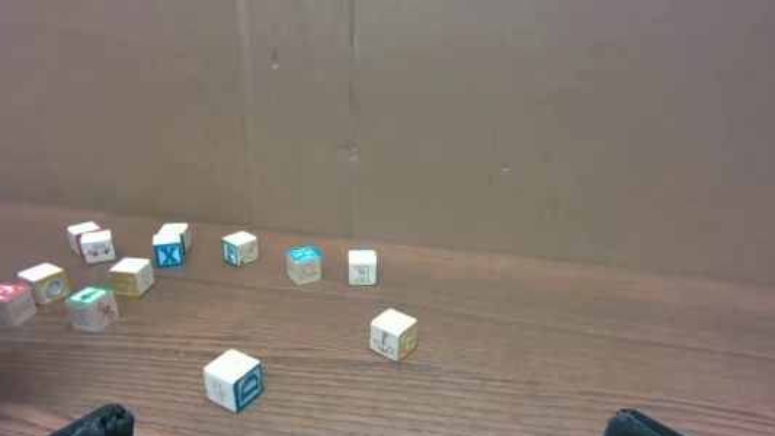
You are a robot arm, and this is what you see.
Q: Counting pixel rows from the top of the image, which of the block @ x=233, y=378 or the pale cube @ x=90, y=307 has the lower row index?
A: the pale cube
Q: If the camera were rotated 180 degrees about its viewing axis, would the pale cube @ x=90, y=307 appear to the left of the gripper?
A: no
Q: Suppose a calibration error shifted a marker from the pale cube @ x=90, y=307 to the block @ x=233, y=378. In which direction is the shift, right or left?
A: right
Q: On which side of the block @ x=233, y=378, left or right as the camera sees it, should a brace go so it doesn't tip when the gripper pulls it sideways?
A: right
